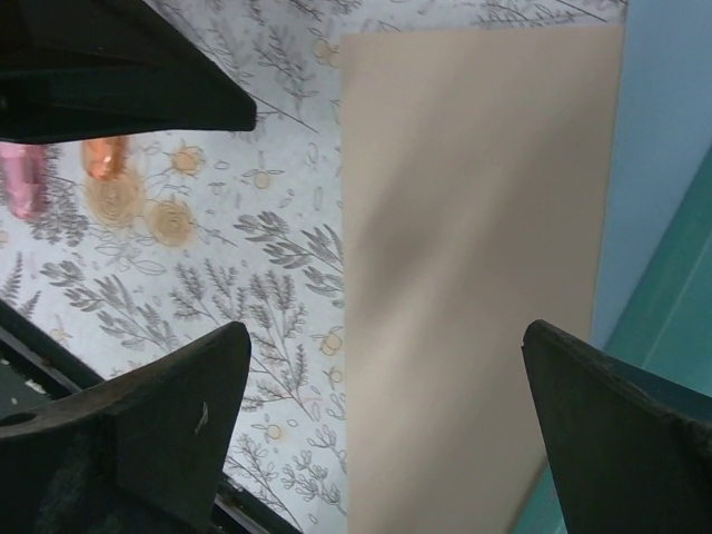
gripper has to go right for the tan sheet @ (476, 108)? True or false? true
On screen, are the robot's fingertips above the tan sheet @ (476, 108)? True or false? false
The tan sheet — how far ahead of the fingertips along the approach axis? 12.6 centimeters
